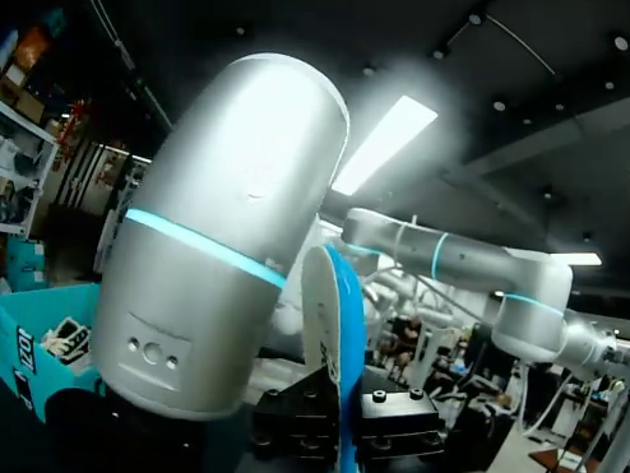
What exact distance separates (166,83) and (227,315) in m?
4.008

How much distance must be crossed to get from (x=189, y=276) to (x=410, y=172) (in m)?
3.410

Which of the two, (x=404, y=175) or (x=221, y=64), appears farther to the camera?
(x=404, y=175)

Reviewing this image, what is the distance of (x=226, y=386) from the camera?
99 mm

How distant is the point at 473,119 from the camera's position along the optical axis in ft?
6.348

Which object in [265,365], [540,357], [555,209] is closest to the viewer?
[540,357]

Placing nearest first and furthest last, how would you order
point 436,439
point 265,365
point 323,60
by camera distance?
point 436,439 → point 265,365 → point 323,60

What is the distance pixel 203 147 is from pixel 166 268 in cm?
4.8

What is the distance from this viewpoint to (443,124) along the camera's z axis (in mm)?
2195

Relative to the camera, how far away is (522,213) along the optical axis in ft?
9.055

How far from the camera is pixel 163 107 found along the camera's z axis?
327.5 cm

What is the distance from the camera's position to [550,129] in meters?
1.295

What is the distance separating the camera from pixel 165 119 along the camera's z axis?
331.6 cm

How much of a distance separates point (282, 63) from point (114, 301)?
0.129 meters

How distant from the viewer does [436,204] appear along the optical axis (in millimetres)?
3554

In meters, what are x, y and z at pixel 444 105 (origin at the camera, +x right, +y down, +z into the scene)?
(1.084, -1.198, 1.975)

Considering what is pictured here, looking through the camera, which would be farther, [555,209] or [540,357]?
[555,209]

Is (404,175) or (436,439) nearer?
(436,439)

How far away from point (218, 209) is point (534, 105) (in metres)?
2.423

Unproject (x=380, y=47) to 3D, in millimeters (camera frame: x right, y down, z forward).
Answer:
(456, -1514, 1703)

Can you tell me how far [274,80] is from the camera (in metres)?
0.109

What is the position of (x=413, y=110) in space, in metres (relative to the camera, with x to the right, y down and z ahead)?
(0.615, -0.848, 1.546)

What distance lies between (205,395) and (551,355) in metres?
0.507
